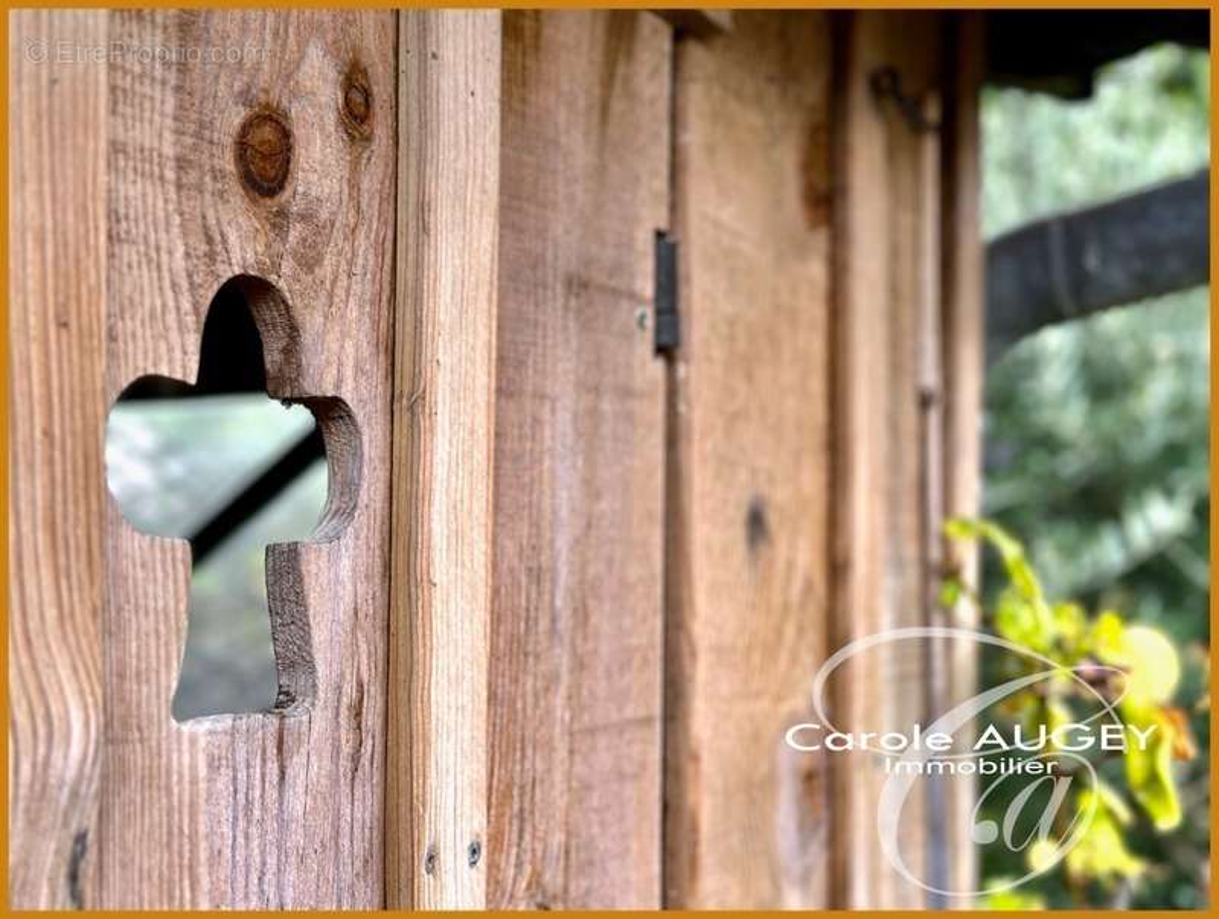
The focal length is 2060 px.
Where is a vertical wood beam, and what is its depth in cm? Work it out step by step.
Location: (57, 456)
Opposite edges: (57, 11), (57, 907)
Apparent size = 907 - 11 = 896 px
Real size: about 36.0 cm
Depth = focal length * real size / apparent size = 2060 * 36.0 / 896 = 82.8 cm
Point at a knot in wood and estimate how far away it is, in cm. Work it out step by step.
Location: (264, 153)
Opposite edges: (264, 108), (264, 197)
Apparent size = 197 - 108 = 89 px
Real size: about 4.0 cm
Depth = focal length * real size / apparent size = 2060 * 4.0 / 89 = 92.6 cm
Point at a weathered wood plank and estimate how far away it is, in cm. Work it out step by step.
Location: (579, 462)
Opposite edges: (573, 901), (585, 17)
Apparent size = sqrt((585 - 573)^2 + (901 - 17)^2) = 884 px
Real size: about 47.7 cm
Depth = focal length * real size / apparent size = 2060 * 47.7 / 884 = 111.2 cm
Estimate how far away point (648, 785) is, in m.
1.177
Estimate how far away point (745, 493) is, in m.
1.264
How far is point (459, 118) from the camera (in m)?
0.992
